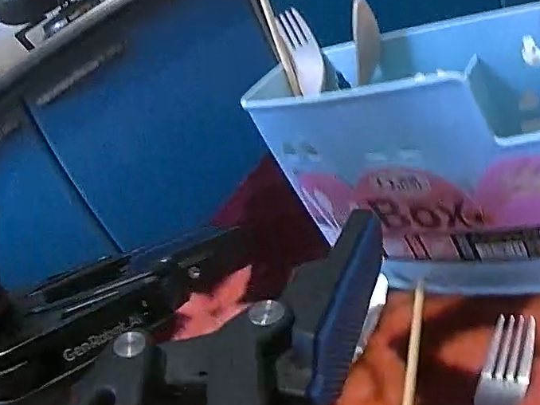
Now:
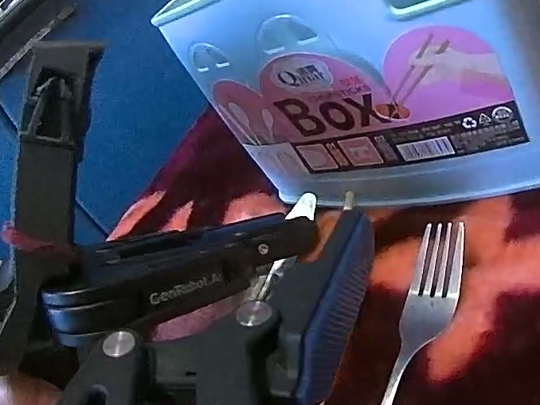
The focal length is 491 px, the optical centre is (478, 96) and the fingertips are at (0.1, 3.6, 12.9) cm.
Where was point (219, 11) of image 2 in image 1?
[322, 113]
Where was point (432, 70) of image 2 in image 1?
[521, 190]
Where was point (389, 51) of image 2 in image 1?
[487, 172]
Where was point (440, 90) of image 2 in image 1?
[525, 206]
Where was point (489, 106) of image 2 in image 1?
out of view
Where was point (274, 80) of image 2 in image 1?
[372, 183]
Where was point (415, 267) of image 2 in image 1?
[488, 352]
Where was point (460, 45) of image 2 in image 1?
out of view
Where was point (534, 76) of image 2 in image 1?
out of view
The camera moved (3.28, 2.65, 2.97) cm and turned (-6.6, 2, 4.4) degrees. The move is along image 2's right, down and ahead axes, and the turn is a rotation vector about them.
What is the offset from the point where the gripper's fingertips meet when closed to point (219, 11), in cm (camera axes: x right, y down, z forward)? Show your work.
Match in image 1: (322, 113)
Lens distortion: too large to triangulate
Depth: about 19.6 cm
Right of the camera: about -11.6 cm
Down from the camera: about -3.8 cm
From the fingertips = (right, down, depth) - fingertips = (-11.6, -3.8, 19.6) - (0.1, 3.6, 12.9) = (-11.7, -7.4, 6.7) cm
Between the fingers? no
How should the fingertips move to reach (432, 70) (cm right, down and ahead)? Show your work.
Match in image 1: (521, 190)
Lens distortion: small
Corrected for the turn = (521, 190) rotated by (6.6, -2, -4.4) degrees = (508, 129)
Shift in x = 508 - 432 = 76 px
Pixels from centre = 508 - 478 = 30 px
Depth = (focal length * move right - pixels from centre * move ahead) / shift = (491 * 3.28 - 30 * 2.97) / 76 = (1610.48 - 89.1) / 76 = 1521.38 / 76 = 20.0 cm
Right of the camera = (x - centre x) * depth / focal length = (432 - 478) * 20.0 / 491 = -1.9 cm
Down from the camera = (y - centre y) * depth / focal length = (70 - 96) * 20.0 / 491 = -1.1 cm
From the fingertips = (right, down, depth) - fingertips = (-1.9, -1.1, 20.0) - (0.1, 3.6, 12.9) = (-2.0, -4.7, 7.1) cm
Between the fingers? no
